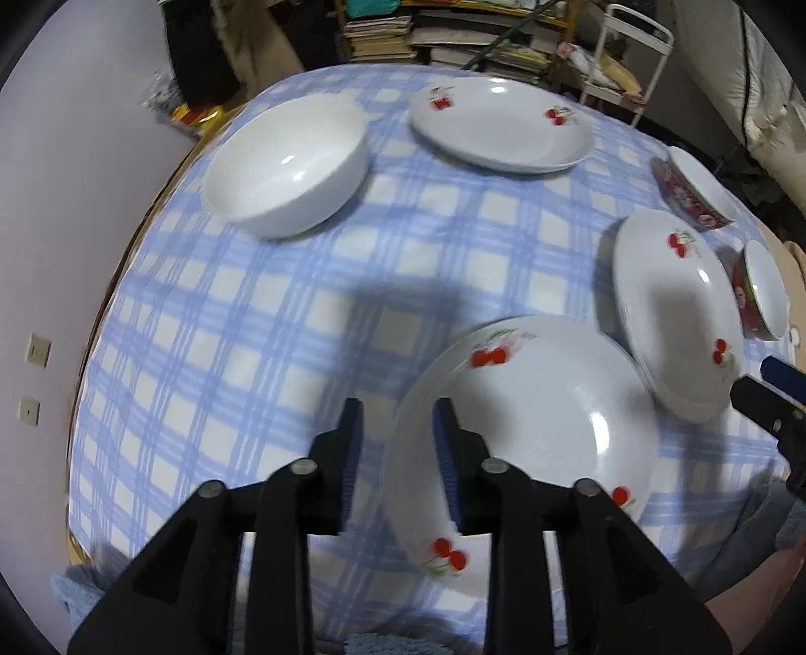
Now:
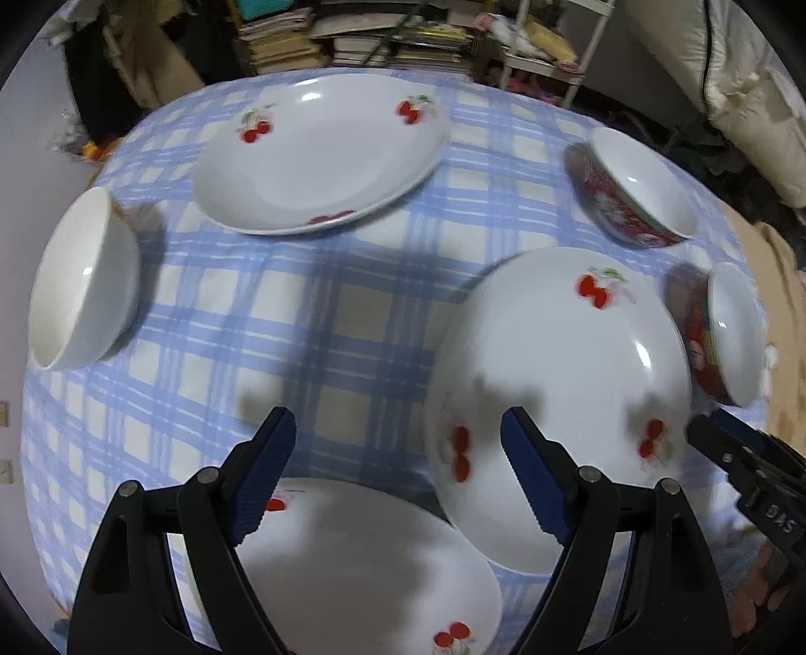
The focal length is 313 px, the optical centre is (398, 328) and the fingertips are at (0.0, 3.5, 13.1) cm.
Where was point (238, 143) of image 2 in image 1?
[430, 107]
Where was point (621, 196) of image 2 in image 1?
[690, 189]
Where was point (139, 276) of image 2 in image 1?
[363, 179]
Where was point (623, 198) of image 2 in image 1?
[691, 190]
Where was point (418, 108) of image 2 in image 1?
[563, 115]
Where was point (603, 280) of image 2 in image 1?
[682, 238]
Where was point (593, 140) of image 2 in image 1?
[670, 153]
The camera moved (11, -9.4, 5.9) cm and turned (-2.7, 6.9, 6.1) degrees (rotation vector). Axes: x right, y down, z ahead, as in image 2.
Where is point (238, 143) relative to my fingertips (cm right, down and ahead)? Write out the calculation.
Same point in image 1: (430, 107)
Lens distortion: too large to triangulate
Estimated depth ~ 20.0 cm
Right of the camera ~ -13.3 cm
Down from the camera ~ -15.3 cm
Offset = (right, down, depth) - fingertips = (-13.3, -15.3, 20.0) - (0.0, 3.5, 13.1) = (-13.3, -18.8, 6.9) cm
Between the fingers? no
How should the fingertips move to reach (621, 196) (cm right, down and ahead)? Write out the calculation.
Same point in image 1: (690, 189)
Lens distortion: too large to triangulate
Estimated depth ~ 14.9 cm
Right of the camera ~ 14.3 cm
Down from the camera ~ -8.5 cm
Offset = (right, down, depth) - fingertips = (14.3, -8.5, 14.9) - (0.0, 3.5, 13.1) = (14.3, -12.0, 1.8) cm
Between the fingers? no
